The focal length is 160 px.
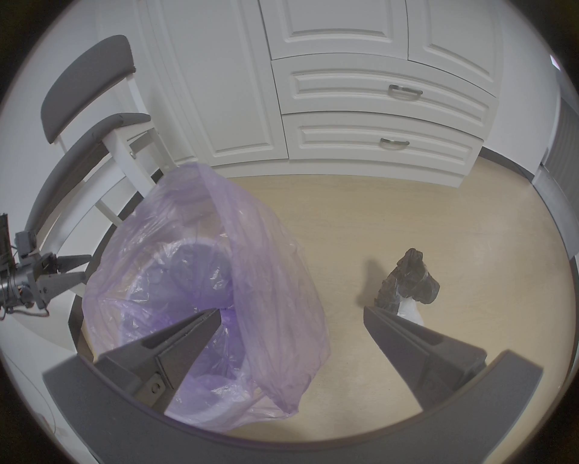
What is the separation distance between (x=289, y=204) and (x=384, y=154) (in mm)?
408

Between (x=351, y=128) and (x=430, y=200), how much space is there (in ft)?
1.337

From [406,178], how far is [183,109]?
0.973 metres

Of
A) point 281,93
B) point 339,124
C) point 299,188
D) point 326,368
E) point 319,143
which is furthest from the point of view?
point 299,188

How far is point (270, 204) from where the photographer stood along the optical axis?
0.581 meters

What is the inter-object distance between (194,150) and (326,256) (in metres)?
0.745

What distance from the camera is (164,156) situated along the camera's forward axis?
1.407 ft

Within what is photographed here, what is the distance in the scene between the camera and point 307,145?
1.783ft

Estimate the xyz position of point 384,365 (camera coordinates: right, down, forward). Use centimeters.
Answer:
(20.3, 28.3, 23.8)

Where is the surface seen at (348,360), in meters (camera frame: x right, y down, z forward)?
(0.126, 0.271, 0.263)

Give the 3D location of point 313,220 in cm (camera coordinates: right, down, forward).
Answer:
(8.0, -3.9, 50.4)

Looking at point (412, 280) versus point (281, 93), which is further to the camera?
point (281, 93)

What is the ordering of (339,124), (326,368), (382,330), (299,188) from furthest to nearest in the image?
(299,188) > (339,124) > (326,368) > (382,330)

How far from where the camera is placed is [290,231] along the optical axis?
49.0 centimetres

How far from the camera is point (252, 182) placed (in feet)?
2.274

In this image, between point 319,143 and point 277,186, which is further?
point 277,186

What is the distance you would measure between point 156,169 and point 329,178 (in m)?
1.167

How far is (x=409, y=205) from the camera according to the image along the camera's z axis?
478mm

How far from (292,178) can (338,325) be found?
57.2cm

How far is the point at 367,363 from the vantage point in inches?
9.85

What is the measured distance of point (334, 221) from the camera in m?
0.488

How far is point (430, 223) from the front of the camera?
42.0 cm

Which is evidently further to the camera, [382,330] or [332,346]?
[332,346]
